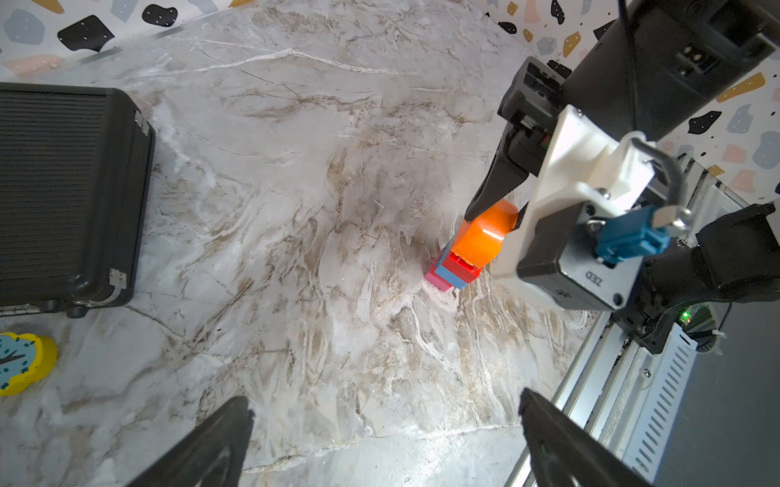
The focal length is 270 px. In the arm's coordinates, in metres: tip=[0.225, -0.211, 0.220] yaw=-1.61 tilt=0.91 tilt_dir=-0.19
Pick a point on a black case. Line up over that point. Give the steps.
Black case: at (77, 136)
Going straight down, the gripper lands at: (348, 393)
Offset right in the image ≈ -0.268 m
Offset up in the image ≈ 0.211 m
Image right, in the arm's axes = (cos(yaw), sin(yaw)) = (cos(-1.61), sin(-1.61)) = (-0.039, -0.999)
Image up, in the arm's axes = (-sin(yaw), cos(yaw)) = (0.999, -0.039)
Move = offset right * image right + offset up * image up = -0.268 * (-0.039, -0.999) + 0.211 * (0.999, -0.039) = (0.221, 0.260) m
New position = tip + move = (0.225, -0.211) + (0.221, 0.260) = (0.446, 0.049) m
Length of the move = sqrt(0.221^2 + 0.260^2) = 0.341 m
Lined up already (within 0.02 m)? 0.341 >= 0.02, so no
